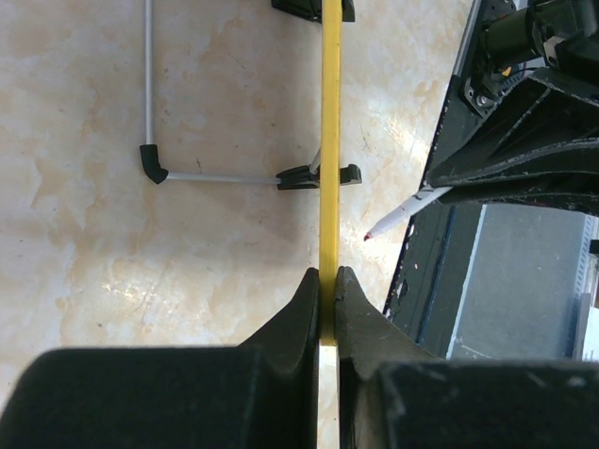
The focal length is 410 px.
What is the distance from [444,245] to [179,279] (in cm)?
31.2

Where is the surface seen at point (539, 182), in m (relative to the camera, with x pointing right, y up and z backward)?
(0.128, 0.022, -0.207)

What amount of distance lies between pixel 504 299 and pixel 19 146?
1.847ft

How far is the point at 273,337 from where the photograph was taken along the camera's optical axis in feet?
0.277

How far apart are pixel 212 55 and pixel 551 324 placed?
66.6cm

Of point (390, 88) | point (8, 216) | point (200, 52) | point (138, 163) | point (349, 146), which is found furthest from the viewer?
point (390, 88)

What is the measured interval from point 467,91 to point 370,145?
0.185 meters

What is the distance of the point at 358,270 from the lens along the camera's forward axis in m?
0.390

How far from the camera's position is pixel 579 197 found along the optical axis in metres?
0.193

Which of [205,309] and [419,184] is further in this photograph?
[419,184]

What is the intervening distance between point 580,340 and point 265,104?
28.89 inches

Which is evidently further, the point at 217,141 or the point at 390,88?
the point at 390,88

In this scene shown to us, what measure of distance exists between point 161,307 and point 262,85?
0.184 metres

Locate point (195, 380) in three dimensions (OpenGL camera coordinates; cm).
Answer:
(-0.8, -1.3, -3.4)

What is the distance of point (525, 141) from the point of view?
0.206 m

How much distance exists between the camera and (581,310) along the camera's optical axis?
73.1 cm

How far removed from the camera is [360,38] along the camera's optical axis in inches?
15.39

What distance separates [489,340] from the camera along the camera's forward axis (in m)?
0.525

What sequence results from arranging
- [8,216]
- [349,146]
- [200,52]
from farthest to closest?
[349,146] > [200,52] > [8,216]

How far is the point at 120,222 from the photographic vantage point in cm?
26.5

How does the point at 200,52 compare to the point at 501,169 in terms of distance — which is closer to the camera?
the point at 501,169

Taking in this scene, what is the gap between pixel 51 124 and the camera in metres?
0.243

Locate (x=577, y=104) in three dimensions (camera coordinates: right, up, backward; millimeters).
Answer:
(133, 58, -184)
